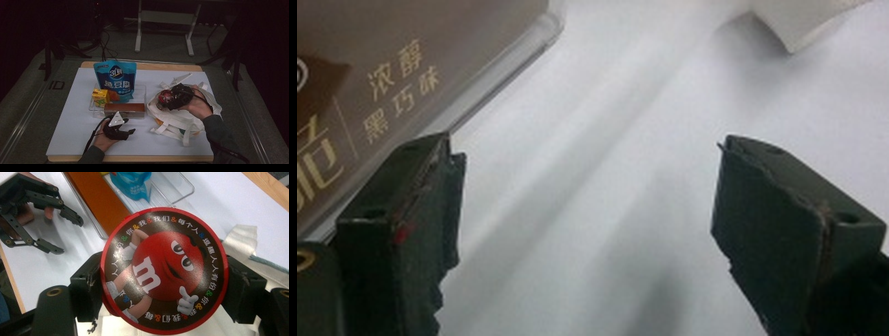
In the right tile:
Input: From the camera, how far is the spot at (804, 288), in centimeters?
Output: around 7 centimeters
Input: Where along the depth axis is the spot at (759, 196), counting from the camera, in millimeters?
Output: around 78 millimeters
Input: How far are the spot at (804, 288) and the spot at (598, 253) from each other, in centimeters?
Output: around 6 centimeters
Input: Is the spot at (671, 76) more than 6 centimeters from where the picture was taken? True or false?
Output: true
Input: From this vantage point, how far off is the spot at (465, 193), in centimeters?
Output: around 12 centimeters
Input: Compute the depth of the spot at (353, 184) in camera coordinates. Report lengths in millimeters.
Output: around 101 millimeters
